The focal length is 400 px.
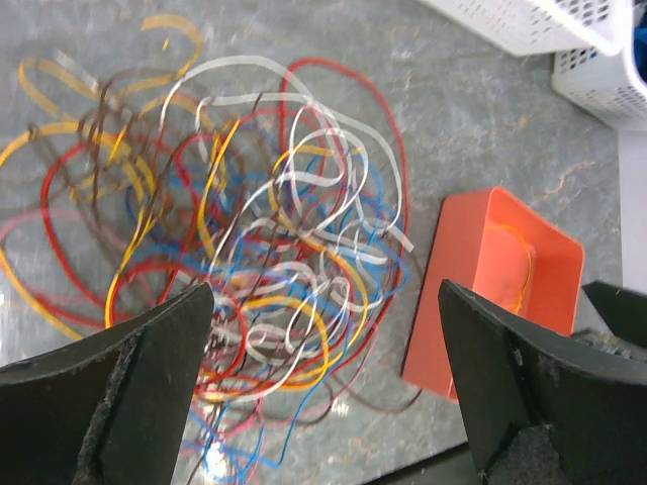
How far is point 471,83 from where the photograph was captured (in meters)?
0.442

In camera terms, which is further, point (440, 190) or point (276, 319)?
point (440, 190)

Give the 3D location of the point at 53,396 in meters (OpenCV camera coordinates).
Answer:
(-0.045, 0.025, 0.064)

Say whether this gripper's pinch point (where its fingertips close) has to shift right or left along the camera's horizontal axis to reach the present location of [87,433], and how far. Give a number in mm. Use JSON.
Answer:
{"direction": "left", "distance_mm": 44}

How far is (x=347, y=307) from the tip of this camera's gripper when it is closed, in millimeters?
196

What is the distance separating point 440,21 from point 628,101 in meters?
0.272

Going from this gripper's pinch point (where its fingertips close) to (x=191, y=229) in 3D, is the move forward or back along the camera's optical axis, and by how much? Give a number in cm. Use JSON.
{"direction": "forward", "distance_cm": 12.6}

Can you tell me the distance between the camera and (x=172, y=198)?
27.1cm

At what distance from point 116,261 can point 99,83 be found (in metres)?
0.114

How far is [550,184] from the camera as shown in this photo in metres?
0.525

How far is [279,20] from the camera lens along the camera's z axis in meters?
0.317

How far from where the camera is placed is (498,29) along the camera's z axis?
0.417 meters

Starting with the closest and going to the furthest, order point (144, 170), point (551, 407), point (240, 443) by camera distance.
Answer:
1. point (551, 407)
2. point (144, 170)
3. point (240, 443)

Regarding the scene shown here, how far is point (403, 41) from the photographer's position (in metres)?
0.389

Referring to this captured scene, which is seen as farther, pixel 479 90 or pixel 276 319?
pixel 479 90

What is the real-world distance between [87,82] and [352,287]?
243 millimetres

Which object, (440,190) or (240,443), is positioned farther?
(440,190)

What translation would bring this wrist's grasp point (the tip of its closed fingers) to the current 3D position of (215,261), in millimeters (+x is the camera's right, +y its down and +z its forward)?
(-79, -6, 132)

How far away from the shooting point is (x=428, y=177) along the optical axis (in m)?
0.403

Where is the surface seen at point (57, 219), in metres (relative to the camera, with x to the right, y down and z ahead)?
(-0.164, -0.015, 0.236)

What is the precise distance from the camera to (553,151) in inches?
20.90

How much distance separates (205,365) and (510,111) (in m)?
0.444

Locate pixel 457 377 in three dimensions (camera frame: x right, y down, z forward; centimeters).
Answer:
(4.2, 4.4, 12.9)

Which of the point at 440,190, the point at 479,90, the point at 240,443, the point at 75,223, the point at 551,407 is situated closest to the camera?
the point at 551,407

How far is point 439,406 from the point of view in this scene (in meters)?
0.405

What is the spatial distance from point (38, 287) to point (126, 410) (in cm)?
19.1

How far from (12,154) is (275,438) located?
0.855ft
